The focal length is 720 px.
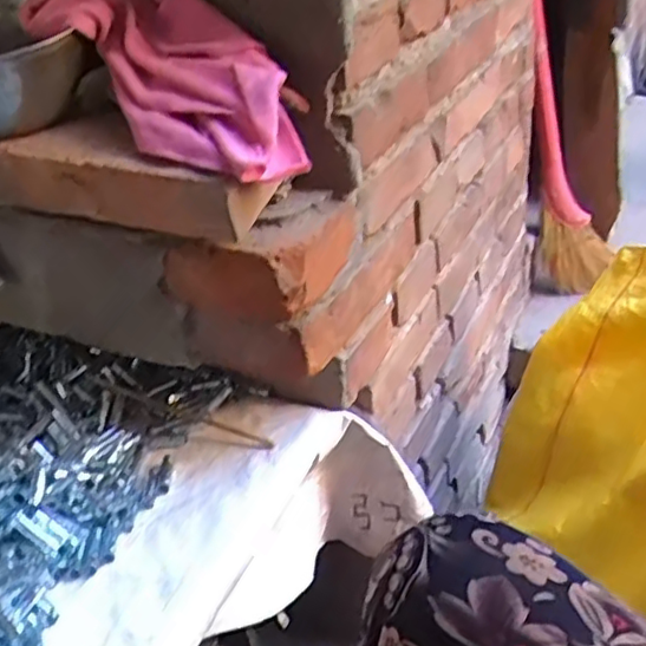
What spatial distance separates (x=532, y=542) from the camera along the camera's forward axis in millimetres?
454

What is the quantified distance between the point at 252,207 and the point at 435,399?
437mm

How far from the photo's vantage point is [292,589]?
66.9 cm

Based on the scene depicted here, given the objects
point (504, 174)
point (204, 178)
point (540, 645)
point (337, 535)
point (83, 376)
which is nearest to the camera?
point (540, 645)

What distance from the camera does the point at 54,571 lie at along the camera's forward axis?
52.3cm

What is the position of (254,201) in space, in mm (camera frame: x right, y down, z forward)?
(-50, -90, 529)

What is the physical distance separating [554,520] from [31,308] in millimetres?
597

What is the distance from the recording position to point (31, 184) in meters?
0.55

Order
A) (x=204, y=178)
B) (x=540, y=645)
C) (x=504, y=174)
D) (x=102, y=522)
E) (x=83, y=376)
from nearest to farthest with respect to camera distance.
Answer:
1. (x=540, y=645)
2. (x=204, y=178)
3. (x=102, y=522)
4. (x=83, y=376)
5. (x=504, y=174)

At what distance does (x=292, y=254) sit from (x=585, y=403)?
45.6cm

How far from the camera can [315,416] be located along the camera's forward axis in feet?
2.08

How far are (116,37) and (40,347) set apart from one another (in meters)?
0.33

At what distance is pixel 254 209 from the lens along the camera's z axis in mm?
539

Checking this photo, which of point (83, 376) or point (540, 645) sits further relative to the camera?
point (83, 376)

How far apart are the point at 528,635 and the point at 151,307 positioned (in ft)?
1.19

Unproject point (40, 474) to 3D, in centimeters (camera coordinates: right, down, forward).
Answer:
(-21.9, 11.7, 56.7)

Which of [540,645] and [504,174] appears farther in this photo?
[504,174]

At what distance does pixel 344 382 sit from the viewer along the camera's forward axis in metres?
0.64

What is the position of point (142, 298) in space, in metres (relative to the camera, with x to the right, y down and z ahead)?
(-0.146, -0.020, 0.584)

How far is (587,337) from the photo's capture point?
81.3 centimetres

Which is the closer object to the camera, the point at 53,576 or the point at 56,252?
the point at 53,576

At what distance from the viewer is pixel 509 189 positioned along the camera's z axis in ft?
3.38

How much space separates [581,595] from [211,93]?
402mm
